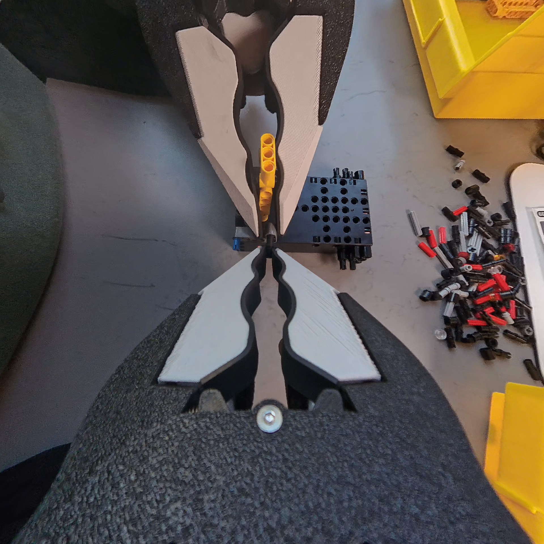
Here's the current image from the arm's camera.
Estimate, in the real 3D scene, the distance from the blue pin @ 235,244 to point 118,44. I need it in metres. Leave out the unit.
0.209
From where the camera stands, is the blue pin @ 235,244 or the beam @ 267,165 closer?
beam
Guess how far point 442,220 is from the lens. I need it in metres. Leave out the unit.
0.213
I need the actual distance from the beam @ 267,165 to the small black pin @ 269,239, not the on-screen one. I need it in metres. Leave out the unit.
0.047
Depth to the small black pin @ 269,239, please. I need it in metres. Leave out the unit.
0.150
